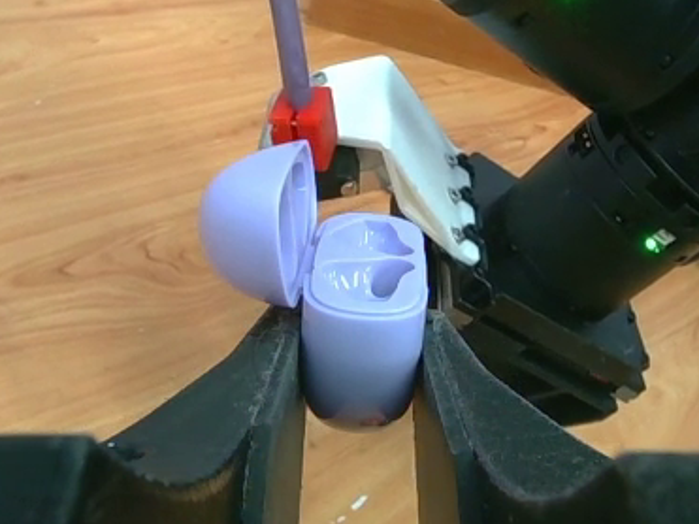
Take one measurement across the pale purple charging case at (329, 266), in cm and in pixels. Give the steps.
Real size ≈ 4.8 cm
Endpoints: (252, 154), (413, 389)
Size in the image = √((413 − 252)² + (389 − 154)²) = 285 px
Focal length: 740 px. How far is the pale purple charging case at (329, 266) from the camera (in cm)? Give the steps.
Depth = focal length × real size ÷ size in the image = 740 × 4.8 ÷ 285 = 12.5 cm
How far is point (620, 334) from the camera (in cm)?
25.3
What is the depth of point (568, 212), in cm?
23.1
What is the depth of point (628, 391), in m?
0.253
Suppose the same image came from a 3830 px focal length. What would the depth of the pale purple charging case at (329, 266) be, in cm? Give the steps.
Depth = focal length × real size ÷ size in the image = 3830 × 4.8 ÷ 285 = 64.5 cm
